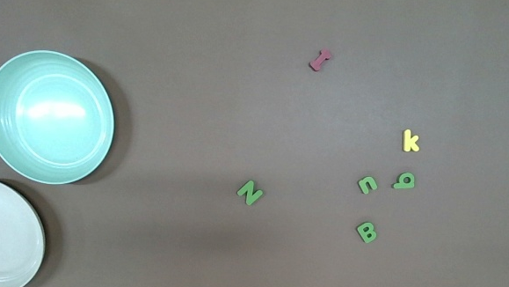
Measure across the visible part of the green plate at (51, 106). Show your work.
Physical span ≈ 19.6 cm
Opposite edges: (53, 52), (53, 183)
Span in the image = 183 − 52 = 131 px
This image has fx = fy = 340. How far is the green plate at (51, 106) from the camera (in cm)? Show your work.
Distance from the camera = focal length × physical span / span in the image = 340 × 19.6 / 131 = 50.9 cm
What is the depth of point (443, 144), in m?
0.53
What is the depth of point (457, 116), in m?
0.52
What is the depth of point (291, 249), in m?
0.56
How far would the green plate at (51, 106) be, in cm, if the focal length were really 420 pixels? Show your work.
Distance from the camera = focal length × physical span / span in the image = 420 × 19.6 / 131 = 62.8 cm
